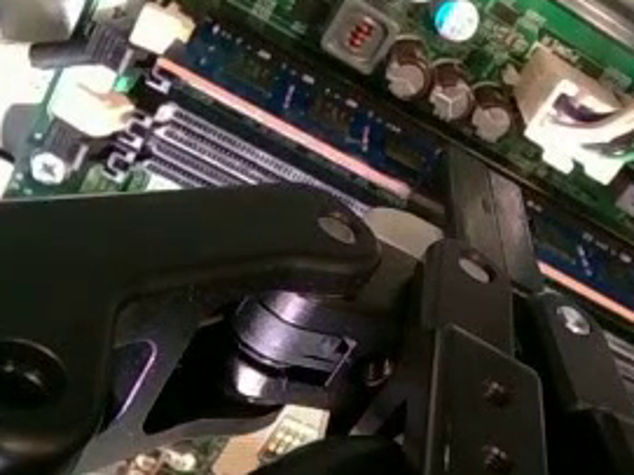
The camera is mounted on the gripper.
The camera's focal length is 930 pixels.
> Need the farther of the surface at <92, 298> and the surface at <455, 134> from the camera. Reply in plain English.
Comparing how far the surface at <92, 298> and the surface at <455, 134> are from the camera, the farther is the surface at <455, 134>.
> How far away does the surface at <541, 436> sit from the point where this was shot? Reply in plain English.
From the lens, the surface at <541, 436> is about 0.087 m away.
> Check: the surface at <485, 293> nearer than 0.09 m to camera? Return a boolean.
false
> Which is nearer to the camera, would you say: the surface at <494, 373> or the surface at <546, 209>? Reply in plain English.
Of the surface at <494, 373> and the surface at <546, 209>, nearest the camera position is the surface at <494, 373>.
